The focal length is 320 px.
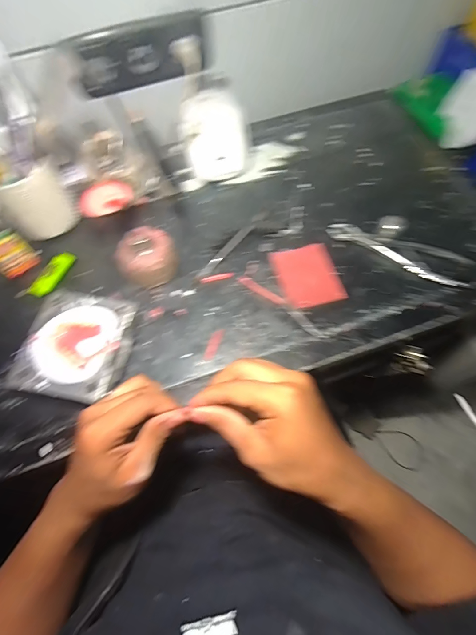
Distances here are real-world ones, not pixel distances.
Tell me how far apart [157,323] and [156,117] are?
39.1 centimetres

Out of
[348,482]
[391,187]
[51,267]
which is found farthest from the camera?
[391,187]

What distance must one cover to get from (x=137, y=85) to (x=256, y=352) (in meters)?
0.480

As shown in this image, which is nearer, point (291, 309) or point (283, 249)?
point (291, 309)

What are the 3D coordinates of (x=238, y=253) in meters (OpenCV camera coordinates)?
(0.000, -0.097, 0.483)

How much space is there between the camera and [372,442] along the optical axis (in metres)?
1.030

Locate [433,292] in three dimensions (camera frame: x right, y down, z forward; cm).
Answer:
(27.5, -3.5, 44.7)

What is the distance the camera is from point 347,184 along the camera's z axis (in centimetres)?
53.1

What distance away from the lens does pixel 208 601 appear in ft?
0.864

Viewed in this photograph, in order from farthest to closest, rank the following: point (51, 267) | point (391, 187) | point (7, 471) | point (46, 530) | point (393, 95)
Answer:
point (393, 95), point (391, 187), point (51, 267), point (7, 471), point (46, 530)

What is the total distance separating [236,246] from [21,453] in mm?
384

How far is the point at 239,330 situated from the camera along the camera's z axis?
43.0 centimetres

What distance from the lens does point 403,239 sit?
486 millimetres

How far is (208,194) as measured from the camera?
1.774 feet

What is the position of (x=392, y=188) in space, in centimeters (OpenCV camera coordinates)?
(26.1, -21.9, 53.6)

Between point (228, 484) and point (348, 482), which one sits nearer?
point (348, 482)

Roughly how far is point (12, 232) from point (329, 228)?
0.455 meters

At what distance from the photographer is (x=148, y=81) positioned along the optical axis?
1.731 ft

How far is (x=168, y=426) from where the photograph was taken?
28.0 cm

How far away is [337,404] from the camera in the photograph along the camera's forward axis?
999 mm

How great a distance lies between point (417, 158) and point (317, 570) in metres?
0.622

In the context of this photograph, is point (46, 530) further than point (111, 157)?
No

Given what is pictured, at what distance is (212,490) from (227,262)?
30.7 centimetres
